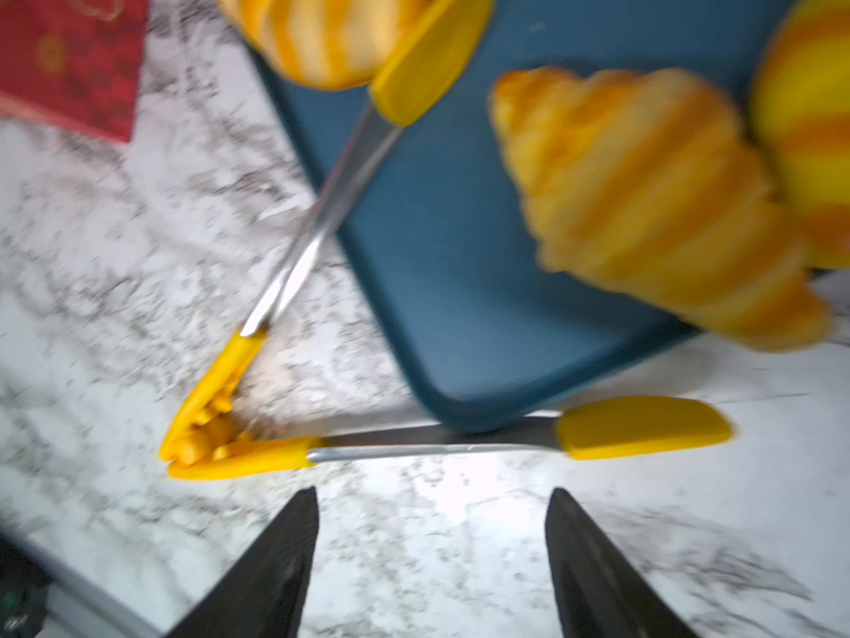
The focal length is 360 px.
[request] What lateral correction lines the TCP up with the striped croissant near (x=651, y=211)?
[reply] Right 73 mm
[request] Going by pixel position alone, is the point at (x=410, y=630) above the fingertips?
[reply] No
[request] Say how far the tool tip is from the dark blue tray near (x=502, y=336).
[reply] About 106 mm
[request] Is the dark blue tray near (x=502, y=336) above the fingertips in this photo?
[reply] Yes
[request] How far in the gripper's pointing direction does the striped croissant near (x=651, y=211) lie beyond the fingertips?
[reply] About 59 mm
